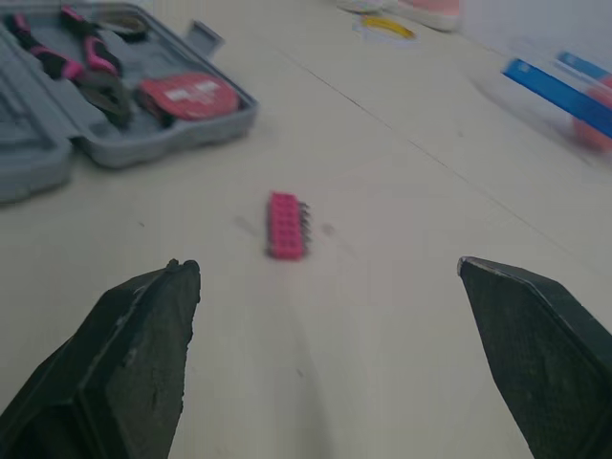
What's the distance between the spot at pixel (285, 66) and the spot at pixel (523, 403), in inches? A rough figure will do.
I get 15 inches.
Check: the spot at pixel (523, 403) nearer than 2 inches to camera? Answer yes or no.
no
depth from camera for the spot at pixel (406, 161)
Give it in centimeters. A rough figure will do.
31 centimeters.
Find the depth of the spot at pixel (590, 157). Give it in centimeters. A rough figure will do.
Estimated at 41 centimeters.
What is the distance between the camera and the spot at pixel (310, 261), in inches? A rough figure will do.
8 inches, roughly.
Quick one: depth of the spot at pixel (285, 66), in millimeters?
377 millimeters, roughly.
